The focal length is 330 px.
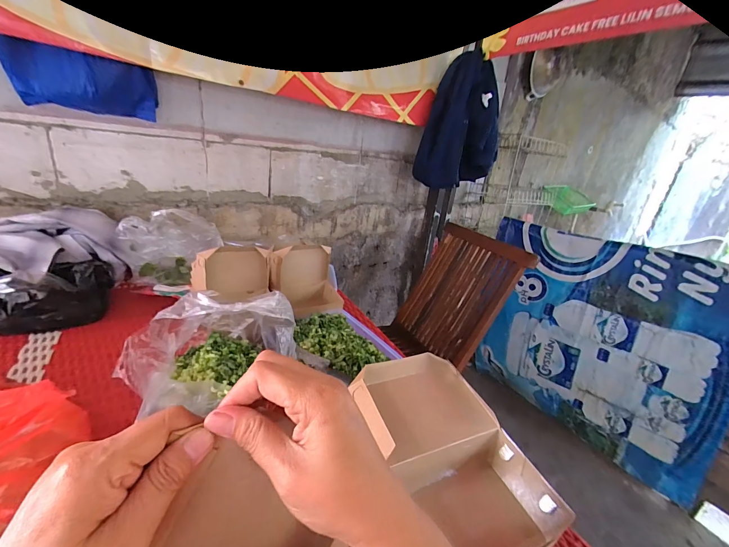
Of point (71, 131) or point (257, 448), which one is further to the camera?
point (71, 131)

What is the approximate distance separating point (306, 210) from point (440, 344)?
750mm

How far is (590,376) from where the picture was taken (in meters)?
1.417

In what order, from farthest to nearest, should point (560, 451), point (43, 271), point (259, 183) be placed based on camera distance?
1. point (560, 451)
2. point (259, 183)
3. point (43, 271)

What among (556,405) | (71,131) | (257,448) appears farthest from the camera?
(556,405)

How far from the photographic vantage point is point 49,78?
2.617ft

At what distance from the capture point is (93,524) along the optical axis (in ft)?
0.467

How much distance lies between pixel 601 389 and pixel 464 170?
109.1cm

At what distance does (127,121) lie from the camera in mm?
955

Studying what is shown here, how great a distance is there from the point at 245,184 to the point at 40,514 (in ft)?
3.871

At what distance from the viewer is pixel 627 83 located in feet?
5.991

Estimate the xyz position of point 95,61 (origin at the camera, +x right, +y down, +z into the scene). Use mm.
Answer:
(-653, -516, 803)

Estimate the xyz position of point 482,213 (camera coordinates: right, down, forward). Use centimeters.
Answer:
(64.6, -32.9, 181.0)

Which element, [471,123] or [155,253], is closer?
[155,253]

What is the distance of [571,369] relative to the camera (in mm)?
1463

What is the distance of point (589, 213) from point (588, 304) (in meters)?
1.258

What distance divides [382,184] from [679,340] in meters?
1.250

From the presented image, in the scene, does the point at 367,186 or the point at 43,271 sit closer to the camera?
the point at 43,271

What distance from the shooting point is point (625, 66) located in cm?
177.0

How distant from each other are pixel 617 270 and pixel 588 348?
357mm

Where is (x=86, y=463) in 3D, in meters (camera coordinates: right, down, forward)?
(-0.124, 0.085, 0.148)

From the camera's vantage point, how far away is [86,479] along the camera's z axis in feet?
0.474

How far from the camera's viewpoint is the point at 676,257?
1.147 meters
